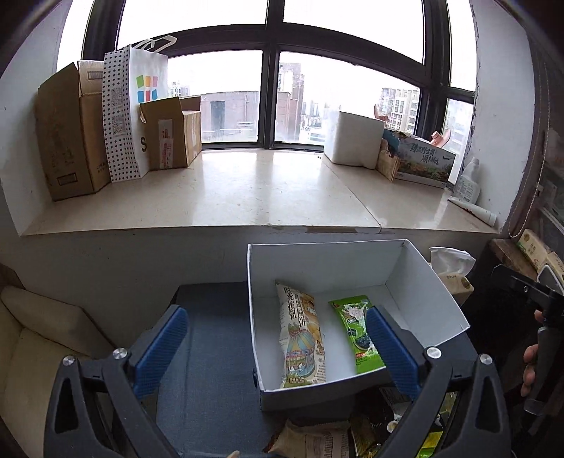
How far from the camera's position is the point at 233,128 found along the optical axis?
74.5cm

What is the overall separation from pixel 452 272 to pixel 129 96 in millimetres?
850

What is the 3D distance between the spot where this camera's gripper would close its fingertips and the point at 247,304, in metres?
0.257

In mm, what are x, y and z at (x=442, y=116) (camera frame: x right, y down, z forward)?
(747, -580, 641)

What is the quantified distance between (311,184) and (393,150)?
0.347 meters

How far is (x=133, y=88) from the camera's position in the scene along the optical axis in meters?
0.363

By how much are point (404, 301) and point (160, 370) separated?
0.409 metres

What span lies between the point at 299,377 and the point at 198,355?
0.156 meters

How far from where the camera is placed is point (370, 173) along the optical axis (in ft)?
2.089

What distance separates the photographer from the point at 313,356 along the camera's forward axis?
0.256 m

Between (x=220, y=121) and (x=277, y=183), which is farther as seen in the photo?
(x=220, y=121)

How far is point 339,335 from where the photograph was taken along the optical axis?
321mm

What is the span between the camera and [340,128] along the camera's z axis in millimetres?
587

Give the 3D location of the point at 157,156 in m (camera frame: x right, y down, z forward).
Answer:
(-0.352, -0.255, 0.527)

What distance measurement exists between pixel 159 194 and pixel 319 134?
667 mm

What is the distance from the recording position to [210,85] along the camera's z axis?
62.4 centimetres

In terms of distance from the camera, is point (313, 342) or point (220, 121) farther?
point (220, 121)

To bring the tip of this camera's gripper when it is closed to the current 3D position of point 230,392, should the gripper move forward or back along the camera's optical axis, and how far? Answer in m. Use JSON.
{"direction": "forward", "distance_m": 0.111}

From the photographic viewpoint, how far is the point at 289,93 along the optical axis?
2.228 ft

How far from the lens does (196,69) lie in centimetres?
57.0

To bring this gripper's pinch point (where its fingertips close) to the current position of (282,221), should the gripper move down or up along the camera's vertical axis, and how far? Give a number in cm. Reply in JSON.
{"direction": "up", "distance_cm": 7.2}

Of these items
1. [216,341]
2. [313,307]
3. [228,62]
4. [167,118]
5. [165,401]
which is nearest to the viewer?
[165,401]

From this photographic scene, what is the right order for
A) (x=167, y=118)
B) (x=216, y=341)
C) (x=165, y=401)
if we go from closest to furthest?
(x=165, y=401) < (x=216, y=341) < (x=167, y=118)

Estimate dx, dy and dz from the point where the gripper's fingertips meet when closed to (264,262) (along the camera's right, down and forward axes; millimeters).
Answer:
(-21, -6, 202)

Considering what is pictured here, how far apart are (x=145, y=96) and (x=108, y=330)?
2.423 feet

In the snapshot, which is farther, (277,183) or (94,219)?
(277,183)

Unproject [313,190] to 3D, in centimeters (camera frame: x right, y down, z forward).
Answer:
(7.9, -11.9, 46.6)
